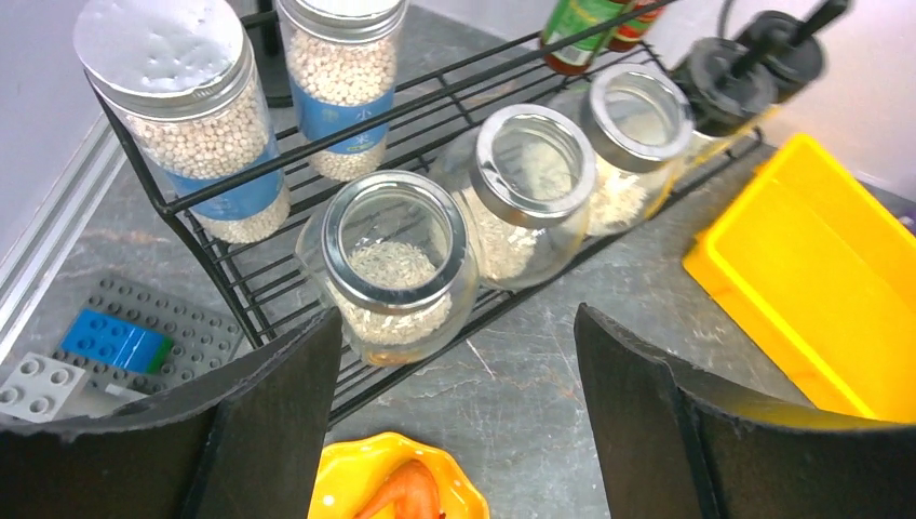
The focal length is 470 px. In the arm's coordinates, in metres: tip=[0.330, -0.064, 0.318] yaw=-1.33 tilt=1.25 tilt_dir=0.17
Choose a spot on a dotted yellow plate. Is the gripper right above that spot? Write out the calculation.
Dotted yellow plate: pixel (358, 464)
Going straight down, the gripper lands at: (388, 398)
Gap right in the image: about -0.023 m
Gap up in the image: about -0.056 m
Image right, in the arm's axes = (cos(yaw), sin(yaw)) = (cos(-1.33), sin(-1.33)) = (0.238, -0.971)
Image up, in the arm's axes = (-sin(yaw), cos(yaw)) = (0.971, 0.238)
Move = gap right * image right + gap up * image up = -0.023 * (0.238, -0.971) + (-0.056) * (0.971, 0.238) = (-0.060, 0.009) m
Goal = tip + move = (0.330, -0.064) + (-0.060, 0.009) = (0.270, -0.055) m
Distance to move = sqrt((-0.060)^2 + 0.009^2) = 0.061 m
Lined up (within 0.02 m)? 0.061 >= 0.02, so no
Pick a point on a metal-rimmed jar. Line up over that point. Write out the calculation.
Metal-rimmed jar: pixel (382, 248)
Going straight down, the gripper lands at: (388, 398)
Gap right in the image: about -0.023 m
Gap up in the image: about 0.046 m
Image right, in the arm's axes = (cos(yaw), sin(yaw)) = (cos(-1.33), sin(-1.33)) = (0.238, -0.971)
Image up, in the arm's axes = (-sin(yaw), cos(yaw)) = (0.971, 0.238)
Move = gap right * image right + gap up * image up = -0.023 * (0.238, -0.971) + 0.046 * (0.971, 0.238) = (0.039, 0.033) m
Goal = tip + move = (0.330, -0.064) + (0.039, 0.033) = (0.369, -0.031) m
Distance to move = sqrt(0.039^2 + 0.033^2) = 0.051 m
Lined up already (within 0.02 m)? 0.051 >= 0.02, so no
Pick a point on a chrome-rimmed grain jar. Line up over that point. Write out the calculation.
Chrome-rimmed grain jar: pixel (166, 56)
Going straight down, the gripper lands at: (388, 398)
Gap right in the image: about -0.108 m
Gap up in the image: about 0.094 m
Image right, in the arm's axes = (cos(yaw), sin(yaw)) = (cos(-1.33), sin(-1.33)) = (0.238, -0.971)
Image up, in the arm's axes = (-sin(yaw), cos(yaw)) = (0.971, 0.238)
Move = gap right * image right + gap up * image up = -0.108 * (0.238, -0.971) + 0.094 * (0.971, 0.238) = (0.066, 0.127) m
Goal = tip + move = (0.330, -0.064) + (0.066, 0.127) = (0.396, 0.063) m
Distance to move = sqrt(0.066^2 + 0.127^2) = 0.143 m
Lined up already (within 0.02 m)? 0.143 >= 0.02, so no
